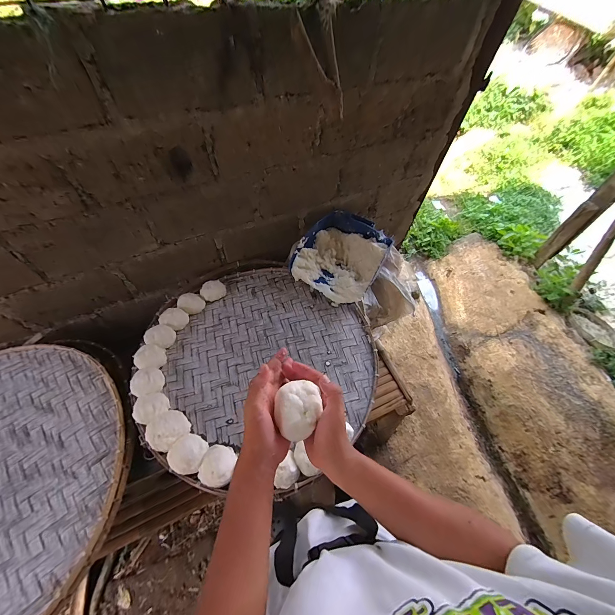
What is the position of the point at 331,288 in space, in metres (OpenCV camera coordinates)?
(0.082, -0.065, 0.950)

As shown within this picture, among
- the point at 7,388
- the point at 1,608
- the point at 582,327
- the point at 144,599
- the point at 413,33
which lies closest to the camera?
the point at 1,608

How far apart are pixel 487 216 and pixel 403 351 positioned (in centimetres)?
134.3

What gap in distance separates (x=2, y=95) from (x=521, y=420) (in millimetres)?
2033

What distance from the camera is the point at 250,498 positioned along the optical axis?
1.138 ft

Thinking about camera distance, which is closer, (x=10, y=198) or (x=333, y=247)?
(x=10, y=198)

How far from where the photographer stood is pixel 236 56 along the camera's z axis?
57.5cm

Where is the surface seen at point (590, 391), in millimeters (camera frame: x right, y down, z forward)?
(1446, 430, 1427)

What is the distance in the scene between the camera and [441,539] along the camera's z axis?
0.337 meters

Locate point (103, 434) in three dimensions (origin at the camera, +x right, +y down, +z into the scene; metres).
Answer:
(-0.511, 0.317, 0.698)

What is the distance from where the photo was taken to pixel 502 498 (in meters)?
1.246

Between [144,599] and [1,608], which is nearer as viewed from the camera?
[1,608]

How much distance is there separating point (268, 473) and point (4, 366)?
36.53 inches

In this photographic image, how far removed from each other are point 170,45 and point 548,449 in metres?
1.947

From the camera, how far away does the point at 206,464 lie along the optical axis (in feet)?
2.142

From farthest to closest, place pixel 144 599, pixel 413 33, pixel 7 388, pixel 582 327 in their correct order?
pixel 582 327, pixel 144 599, pixel 7 388, pixel 413 33

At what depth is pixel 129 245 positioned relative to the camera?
81.7 centimetres

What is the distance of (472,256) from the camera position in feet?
6.263

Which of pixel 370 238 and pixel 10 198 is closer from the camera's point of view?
pixel 10 198

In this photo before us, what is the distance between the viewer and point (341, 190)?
1.017 metres

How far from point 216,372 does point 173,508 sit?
18.85 inches

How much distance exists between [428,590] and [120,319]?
115.1 cm

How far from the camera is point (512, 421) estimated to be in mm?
1385
